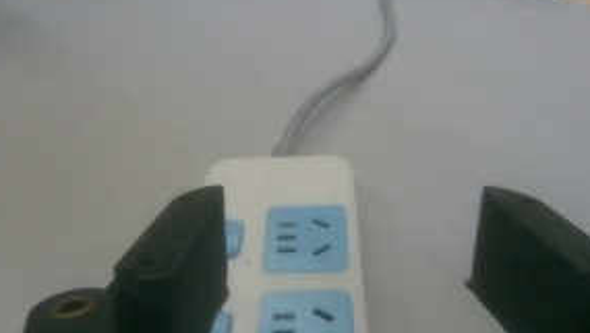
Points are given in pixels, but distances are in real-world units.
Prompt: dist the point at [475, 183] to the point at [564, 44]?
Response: Approximately 17.0 centimeters.

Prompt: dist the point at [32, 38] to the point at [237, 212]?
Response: Approximately 27.8 centimeters.

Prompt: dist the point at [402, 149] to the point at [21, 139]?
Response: Approximately 23.3 centimeters.

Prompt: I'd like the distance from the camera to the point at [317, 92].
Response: I'd say 28.4 centimeters.

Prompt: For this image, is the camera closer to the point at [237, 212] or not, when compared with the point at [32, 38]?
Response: Yes.

